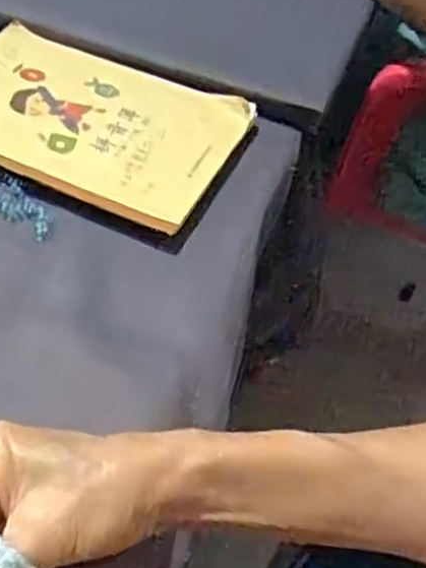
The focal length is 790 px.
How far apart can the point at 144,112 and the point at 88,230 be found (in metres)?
0.12

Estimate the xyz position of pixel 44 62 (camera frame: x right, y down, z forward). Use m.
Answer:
(-0.127, -0.167, 0.578)

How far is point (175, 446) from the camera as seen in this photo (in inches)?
13.36

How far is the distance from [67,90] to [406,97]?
0.32 metres

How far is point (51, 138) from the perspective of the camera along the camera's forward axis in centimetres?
52.4

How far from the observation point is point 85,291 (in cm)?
46.8

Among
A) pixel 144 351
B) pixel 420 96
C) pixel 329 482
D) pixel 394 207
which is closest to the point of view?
pixel 329 482

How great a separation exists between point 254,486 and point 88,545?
0.08 meters

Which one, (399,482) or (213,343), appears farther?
(213,343)

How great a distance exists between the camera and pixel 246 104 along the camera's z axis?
1.843 feet

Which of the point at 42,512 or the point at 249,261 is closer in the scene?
the point at 42,512

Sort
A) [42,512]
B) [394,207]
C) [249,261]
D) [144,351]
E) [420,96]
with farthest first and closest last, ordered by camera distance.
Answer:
[394,207] → [420,96] → [249,261] → [144,351] → [42,512]

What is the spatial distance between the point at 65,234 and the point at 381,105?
0.36 m

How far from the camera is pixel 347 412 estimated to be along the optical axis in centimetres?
115.0

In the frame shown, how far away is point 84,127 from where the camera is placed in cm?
53.7

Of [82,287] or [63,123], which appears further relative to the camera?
[63,123]

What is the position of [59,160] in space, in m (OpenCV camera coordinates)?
(-0.102, -0.082, 0.514)

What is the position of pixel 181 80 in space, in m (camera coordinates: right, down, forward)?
(-0.024, -0.153, 0.583)

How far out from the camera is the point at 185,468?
0.33 meters

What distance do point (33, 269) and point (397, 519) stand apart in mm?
250

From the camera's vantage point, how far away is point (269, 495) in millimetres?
349

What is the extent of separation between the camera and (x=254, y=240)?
51.2 centimetres
